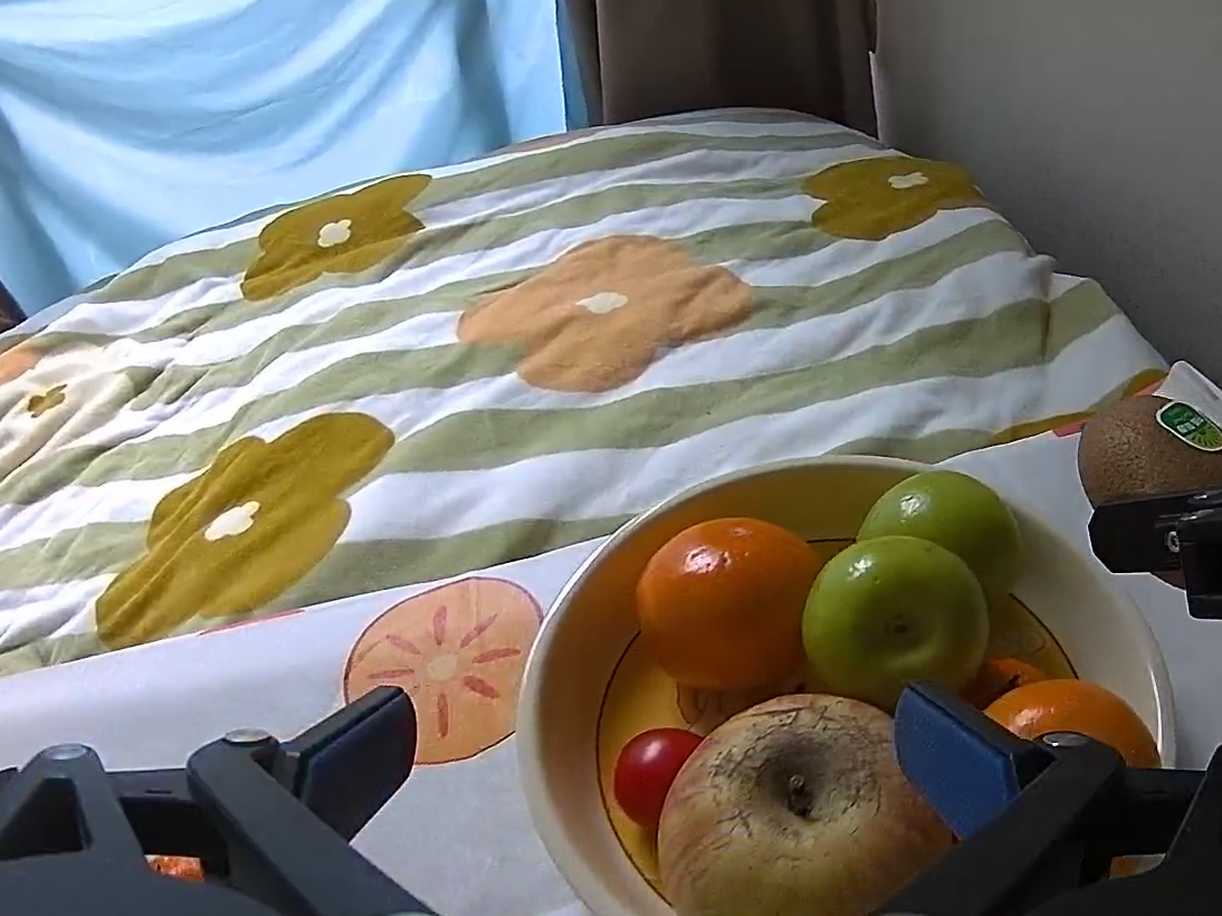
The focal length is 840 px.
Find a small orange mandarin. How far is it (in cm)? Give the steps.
Location: (722, 597)
Endpoints: (707, 689), (739, 518)
Size in the image = √((739 - 707)² + (689 - 518)²) = 174 px
Real size ≈ 5.4 cm
Distance = focal length · real size / size in the image = 840 · 5.4 / 174 = 26.1 cm
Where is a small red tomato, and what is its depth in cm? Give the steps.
Location: (654, 757)
Endpoints: (625, 812), (670, 728)
Size in the image = √((670 - 625)² + (812 - 728)²) = 95 px
Real size ≈ 2.8 cm
Distance = focal length · real size / size in the image = 840 · 2.8 / 95 = 24.8 cm
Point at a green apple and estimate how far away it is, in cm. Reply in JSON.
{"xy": [895, 611], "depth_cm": 21.4}
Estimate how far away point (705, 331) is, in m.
0.774
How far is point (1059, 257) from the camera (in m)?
1.009
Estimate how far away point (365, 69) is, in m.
1.268
